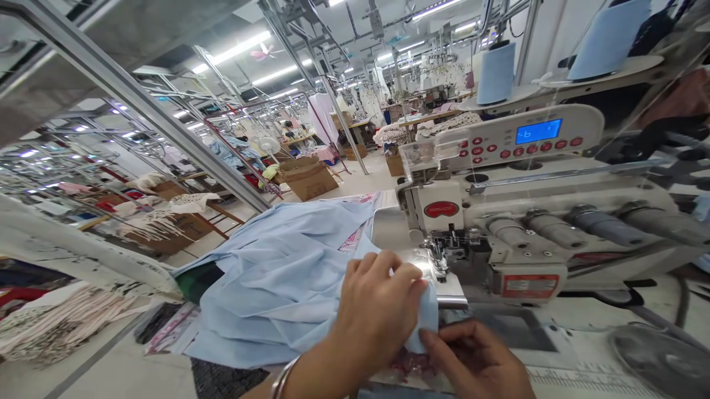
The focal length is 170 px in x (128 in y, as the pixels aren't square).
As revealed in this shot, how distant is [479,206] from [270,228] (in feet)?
1.675

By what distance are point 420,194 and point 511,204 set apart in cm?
8.8

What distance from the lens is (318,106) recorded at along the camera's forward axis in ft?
8.966

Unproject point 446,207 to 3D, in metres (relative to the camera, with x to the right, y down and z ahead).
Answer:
(0.085, 0.012, 0.177)

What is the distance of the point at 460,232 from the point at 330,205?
399 mm

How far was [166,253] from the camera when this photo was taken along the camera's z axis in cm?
208.7

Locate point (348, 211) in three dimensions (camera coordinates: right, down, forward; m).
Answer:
(-0.041, 0.051, 0.502)

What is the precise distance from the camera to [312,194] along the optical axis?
2378mm

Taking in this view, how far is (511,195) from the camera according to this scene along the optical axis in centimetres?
17.6

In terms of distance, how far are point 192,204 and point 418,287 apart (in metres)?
1.953

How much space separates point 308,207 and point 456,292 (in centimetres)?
44.9

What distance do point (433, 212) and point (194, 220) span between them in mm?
2943

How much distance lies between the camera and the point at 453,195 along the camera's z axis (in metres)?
0.173

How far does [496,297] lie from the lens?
22.9 centimetres

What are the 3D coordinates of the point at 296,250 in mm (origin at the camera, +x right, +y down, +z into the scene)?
(-155, 162, 404)

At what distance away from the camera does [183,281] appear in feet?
1.339

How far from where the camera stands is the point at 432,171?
0.146 meters

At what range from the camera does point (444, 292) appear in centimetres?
19.5
